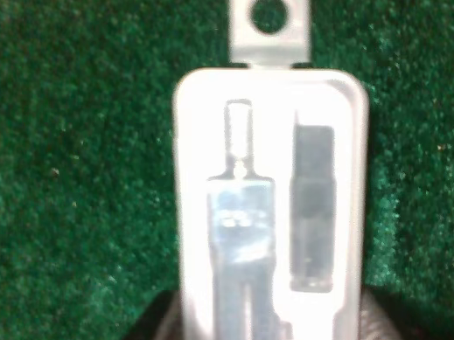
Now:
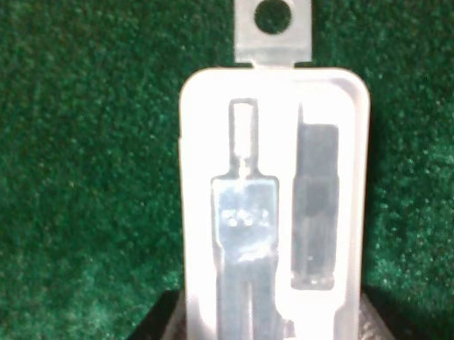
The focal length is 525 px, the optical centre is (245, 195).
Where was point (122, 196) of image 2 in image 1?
[129, 215]
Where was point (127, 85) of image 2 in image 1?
[132, 97]
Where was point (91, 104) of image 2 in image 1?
[93, 118]
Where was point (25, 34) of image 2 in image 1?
[17, 38]
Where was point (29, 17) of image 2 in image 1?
[20, 18]
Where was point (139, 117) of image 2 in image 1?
[146, 133]
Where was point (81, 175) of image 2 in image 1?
[84, 194]
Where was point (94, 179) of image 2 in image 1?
[98, 198]
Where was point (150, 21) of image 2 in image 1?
[159, 26]
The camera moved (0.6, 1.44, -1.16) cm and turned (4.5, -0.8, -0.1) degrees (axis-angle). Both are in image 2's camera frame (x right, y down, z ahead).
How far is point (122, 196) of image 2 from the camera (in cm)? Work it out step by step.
Same point in image 1: (129, 215)
Lens distortion: small
Corrected for the turn = (129, 215) rotated by (-4.5, 0.8, 0.1) degrees = (136, 256)
Disparity in y = 256 - 196 = 60 px
Pixels from centre = 256 - 195 = 61 px
Depth = (focal length * move down - pixels from centre * move ahead) / disparity = (525 * 1.44 - 61 * (-1.16)) / 60 = (756 - (-70.76)) / 60 = 826.76 / 60 = 13.8 cm
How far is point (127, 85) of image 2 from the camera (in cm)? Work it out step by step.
Same point in image 1: (132, 97)
Lens distortion: small
Corrected for the turn = (132, 97) rotated by (-4.5, 0.8, 0.1) degrees = (141, 139)
Disparity in y = 139 - 85 = 54 px
Pixels from centre = 139 - 195 = -56 px
Depth = (focal length * move down - pixels from centre * move ahead) / disparity = (525 * 1.44 - (-56) * (-1.16)) / 54 = (756 - 64.96) / 54 = 691.04 / 54 = 12.8 cm
